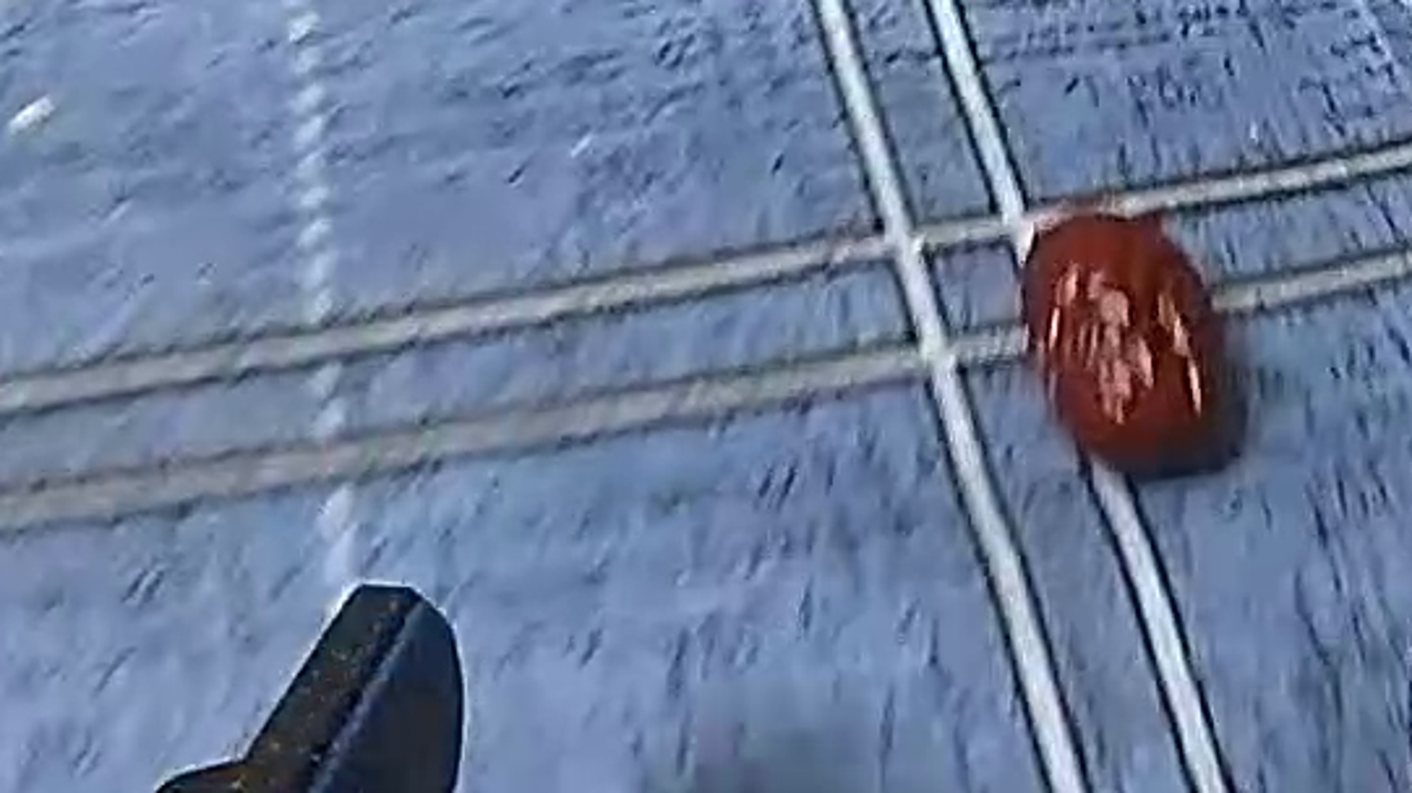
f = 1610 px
| gripper opening for the wrinkled red date at x=1113, y=303 | 2 cm |
| the wrinkled red date at x=1113, y=303 len | 3 cm |
